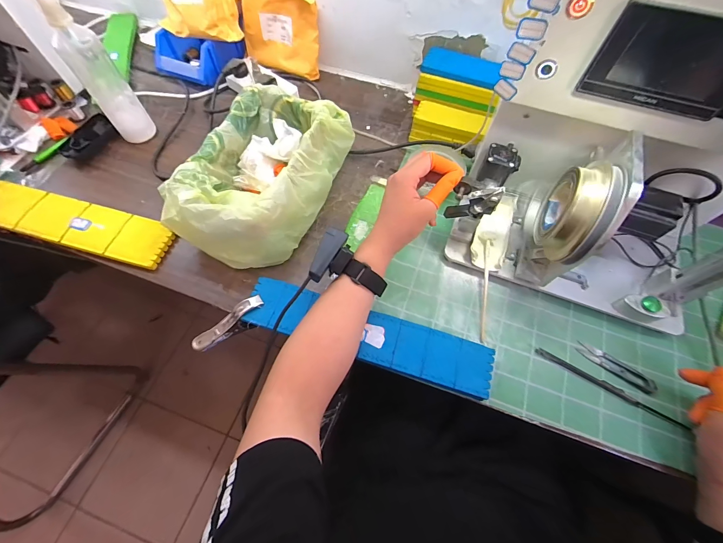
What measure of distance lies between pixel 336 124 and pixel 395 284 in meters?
0.284

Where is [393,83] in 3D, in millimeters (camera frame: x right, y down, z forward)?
(71, -413, 695)

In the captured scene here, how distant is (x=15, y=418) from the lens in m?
0.987

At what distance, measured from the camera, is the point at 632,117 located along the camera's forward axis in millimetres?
358

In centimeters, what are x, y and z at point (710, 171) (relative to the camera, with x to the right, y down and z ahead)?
(42.1, -12.0, 38.2)

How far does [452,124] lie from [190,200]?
45.6 centimetres

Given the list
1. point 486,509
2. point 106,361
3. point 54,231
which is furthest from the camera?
point 106,361

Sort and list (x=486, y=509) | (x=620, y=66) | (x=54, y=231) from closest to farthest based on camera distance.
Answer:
1. (x=620, y=66)
2. (x=486, y=509)
3. (x=54, y=231)

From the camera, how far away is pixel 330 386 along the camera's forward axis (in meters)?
0.368

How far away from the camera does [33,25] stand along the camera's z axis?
0.545 metres

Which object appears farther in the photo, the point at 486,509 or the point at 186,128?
the point at 186,128

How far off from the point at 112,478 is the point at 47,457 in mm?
292

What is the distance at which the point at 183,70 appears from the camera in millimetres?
658

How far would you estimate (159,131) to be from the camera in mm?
631

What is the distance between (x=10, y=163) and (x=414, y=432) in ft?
2.779

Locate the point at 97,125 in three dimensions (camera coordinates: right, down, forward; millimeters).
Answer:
(-492, -271, 589)

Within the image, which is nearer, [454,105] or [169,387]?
[454,105]

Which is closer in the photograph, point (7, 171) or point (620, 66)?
point (620, 66)

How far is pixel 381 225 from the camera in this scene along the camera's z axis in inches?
15.90

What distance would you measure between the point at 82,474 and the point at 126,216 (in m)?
0.882

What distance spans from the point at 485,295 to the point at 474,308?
0.025 m

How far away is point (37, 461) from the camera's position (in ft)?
3.292

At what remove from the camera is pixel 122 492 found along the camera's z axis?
93.9cm
